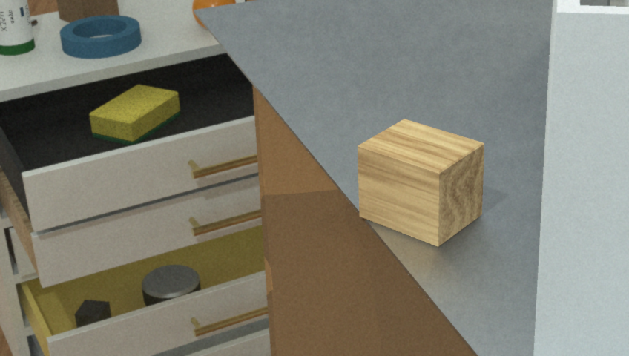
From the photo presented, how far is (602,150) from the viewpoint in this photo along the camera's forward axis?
30.8cm

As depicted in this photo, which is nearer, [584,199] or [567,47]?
[567,47]

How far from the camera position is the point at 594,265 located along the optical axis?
1.070 feet

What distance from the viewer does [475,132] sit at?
50.0cm

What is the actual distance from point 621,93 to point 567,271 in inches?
2.45

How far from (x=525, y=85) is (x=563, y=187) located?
239mm

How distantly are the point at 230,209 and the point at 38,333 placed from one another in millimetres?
337

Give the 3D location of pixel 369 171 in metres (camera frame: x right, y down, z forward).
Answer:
(0.022, -0.003, 0.419)

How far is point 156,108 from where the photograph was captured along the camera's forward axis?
1.412 meters

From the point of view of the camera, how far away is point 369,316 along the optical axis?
0.375 m

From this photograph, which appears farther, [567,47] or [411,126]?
[411,126]

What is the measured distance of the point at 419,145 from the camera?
415 mm

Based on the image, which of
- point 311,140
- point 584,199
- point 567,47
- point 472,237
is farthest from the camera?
point 311,140

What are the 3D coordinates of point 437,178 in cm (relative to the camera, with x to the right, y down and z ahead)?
(4.6, 0.0, 39.7)

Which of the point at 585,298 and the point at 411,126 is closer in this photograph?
the point at 585,298

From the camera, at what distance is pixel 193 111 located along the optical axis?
1478 mm

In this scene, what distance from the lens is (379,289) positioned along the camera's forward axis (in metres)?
0.390

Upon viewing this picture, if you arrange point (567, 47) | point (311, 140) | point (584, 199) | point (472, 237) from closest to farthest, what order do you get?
point (567, 47), point (584, 199), point (472, 237), point (311, 140)

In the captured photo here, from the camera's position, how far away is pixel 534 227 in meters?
0.421

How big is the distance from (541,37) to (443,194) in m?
0.237

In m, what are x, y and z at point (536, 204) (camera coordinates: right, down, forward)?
(0.093, 0.011, 0.437)

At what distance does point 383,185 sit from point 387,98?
13.1 cm

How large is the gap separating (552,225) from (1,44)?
49.41 inches
